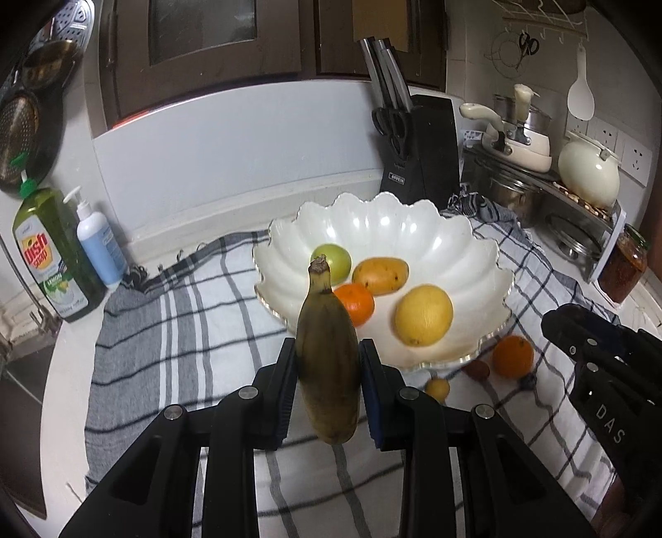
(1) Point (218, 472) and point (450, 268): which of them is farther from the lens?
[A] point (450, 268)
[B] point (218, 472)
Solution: [A] point (450, 268)
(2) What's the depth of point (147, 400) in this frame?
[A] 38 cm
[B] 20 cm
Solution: [B] 20 cm
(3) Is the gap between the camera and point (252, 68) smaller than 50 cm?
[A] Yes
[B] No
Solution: [A] Yes
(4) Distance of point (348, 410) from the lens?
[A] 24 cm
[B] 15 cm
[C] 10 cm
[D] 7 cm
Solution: [C] 10 cm
